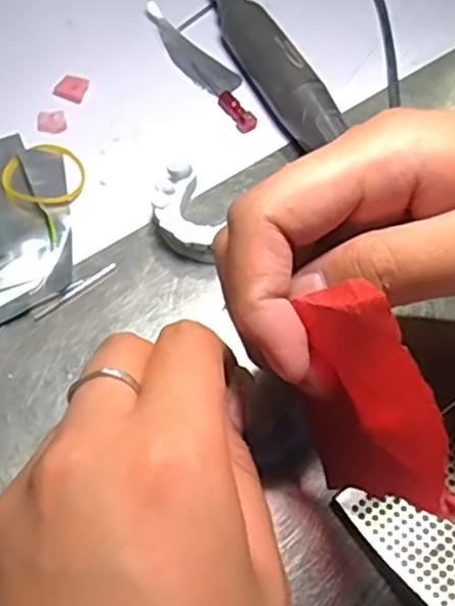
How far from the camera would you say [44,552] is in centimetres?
15.0

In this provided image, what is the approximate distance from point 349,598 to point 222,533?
0.350ft

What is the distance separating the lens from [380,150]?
18.9 centimetres

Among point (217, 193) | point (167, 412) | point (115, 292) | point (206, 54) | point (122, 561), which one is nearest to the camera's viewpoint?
point (122, 561)

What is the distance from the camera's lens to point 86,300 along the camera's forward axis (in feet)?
0.967

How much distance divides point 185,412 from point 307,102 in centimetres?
21.1

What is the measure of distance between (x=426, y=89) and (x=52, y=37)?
8.43 inches

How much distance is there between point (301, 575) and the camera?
241mm

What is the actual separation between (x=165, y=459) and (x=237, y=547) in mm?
27

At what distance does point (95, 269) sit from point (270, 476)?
0.121 meters

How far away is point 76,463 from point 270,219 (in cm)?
8.5

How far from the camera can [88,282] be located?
299 millimetres

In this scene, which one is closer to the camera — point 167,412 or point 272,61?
point 167,412

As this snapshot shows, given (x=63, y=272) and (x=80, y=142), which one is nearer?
(x=63, y=272)

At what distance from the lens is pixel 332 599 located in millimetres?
237

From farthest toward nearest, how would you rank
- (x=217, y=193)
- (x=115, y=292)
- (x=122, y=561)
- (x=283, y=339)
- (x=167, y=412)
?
(x=217, y=193)
(x=115, y=292)
(x=283, y=339)
(x=167, y=412)
(x=122, y=561)

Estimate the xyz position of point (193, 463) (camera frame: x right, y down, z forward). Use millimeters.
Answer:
(-8, 38, 159)

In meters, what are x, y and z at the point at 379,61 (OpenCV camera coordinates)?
(0.085, -0.135, 0.379)

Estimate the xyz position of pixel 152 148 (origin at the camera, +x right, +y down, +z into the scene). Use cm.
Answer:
(-3.9, -7.9, 34.0)

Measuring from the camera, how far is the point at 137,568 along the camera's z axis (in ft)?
0.475

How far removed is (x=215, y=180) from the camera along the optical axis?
33.2 centimetres

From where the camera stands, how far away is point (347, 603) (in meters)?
0.237
